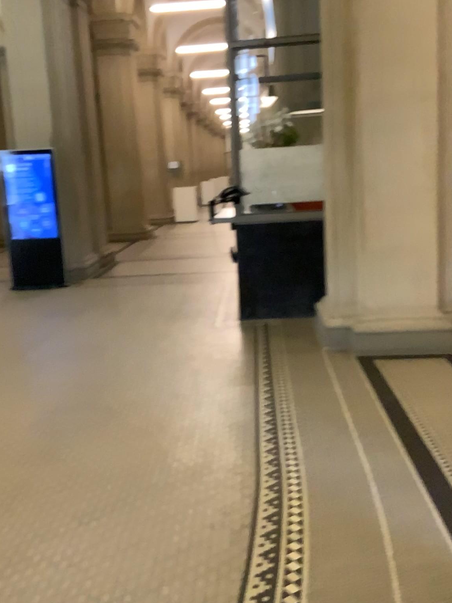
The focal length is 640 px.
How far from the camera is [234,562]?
2.34m

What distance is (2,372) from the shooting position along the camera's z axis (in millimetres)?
4659

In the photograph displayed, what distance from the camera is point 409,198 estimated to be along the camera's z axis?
182 inches

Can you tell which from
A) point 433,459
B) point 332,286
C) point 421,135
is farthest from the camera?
point 332,286

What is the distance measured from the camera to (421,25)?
4355 mm

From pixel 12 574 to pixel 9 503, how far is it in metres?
0.53

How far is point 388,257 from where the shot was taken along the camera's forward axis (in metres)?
4.70

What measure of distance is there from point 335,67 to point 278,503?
127 inches

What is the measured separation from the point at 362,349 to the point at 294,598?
9.12 ft

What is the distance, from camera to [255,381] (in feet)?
13.8

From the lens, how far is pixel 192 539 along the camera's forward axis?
8.18 feet

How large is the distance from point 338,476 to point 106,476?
1074mm

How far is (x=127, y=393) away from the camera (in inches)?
162

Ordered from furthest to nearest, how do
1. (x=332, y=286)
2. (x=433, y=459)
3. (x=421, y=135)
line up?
(x=332, y=286)
(x=421, y=135)
(x=433, y=459)

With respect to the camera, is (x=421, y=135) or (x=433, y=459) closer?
(x=433, y=459)

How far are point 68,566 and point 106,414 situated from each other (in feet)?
4.80

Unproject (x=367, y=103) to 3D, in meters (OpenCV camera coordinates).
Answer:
(1.01, -1.41, 4.48)

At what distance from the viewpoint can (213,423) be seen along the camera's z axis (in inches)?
141

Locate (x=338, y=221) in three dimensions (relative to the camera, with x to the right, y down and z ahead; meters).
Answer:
(0.85, -0.60, 4.81)

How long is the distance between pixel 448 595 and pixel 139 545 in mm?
1108

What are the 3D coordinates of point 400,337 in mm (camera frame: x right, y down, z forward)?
(1279, 261, 4710)
